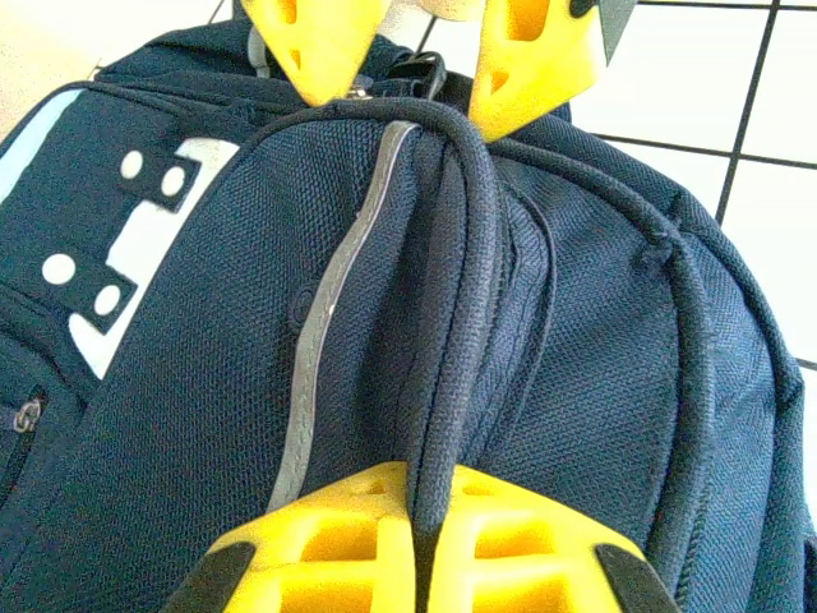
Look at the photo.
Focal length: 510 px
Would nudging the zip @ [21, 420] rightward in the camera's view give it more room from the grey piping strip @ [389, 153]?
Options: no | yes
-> no
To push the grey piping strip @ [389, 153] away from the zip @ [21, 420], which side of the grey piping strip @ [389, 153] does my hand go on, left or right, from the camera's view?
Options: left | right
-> left
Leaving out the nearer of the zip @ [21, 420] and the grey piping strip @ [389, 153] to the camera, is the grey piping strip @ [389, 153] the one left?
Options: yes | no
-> no
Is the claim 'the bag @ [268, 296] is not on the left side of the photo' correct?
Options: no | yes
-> no
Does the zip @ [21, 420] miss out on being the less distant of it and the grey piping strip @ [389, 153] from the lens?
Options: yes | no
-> yes
